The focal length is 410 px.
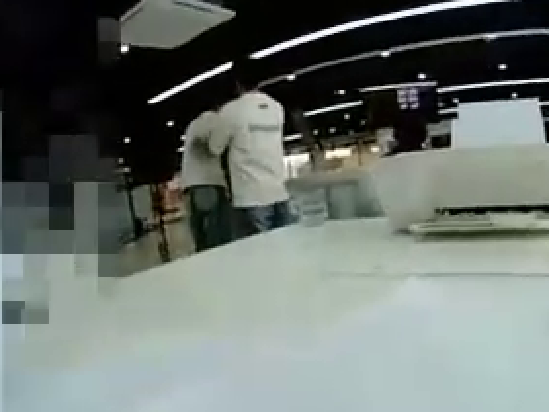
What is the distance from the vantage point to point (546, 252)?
16.78 inches

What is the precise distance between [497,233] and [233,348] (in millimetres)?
496

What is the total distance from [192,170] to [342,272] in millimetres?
2387

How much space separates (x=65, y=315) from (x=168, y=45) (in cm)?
374.7

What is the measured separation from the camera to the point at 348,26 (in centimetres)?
406.0

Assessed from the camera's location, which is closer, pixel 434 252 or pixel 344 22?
pixel 434 252

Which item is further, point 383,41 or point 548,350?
point 383,41

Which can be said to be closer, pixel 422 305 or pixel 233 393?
pixel 233 393

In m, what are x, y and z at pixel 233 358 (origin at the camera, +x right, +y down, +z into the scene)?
(-0.033, 0.110, 0.287)

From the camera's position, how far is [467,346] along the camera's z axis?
22.8cm

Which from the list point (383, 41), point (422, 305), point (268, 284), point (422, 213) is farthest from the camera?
point (383, 41)

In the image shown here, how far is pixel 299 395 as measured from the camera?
0.694 feet

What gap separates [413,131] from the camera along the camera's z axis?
3129mm

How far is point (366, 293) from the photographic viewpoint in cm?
39.4

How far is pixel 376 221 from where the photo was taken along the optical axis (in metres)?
1.01

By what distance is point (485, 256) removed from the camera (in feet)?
1.50

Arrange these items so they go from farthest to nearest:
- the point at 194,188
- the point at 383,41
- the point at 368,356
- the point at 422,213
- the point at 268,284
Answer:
the point at 383,41 > the point at 194,188 > the point at 422,213 > the point at 268,284 > the point at 368,356

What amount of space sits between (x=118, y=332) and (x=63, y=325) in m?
0.14

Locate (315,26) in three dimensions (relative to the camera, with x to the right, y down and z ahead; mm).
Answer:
(351, -1984, 4207)

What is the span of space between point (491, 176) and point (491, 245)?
17.4cm

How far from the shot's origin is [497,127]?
0.86 metres

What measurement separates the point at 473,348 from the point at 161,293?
0.45 m

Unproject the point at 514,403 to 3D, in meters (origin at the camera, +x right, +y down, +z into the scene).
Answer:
(0.112, 0.092, 0.154)
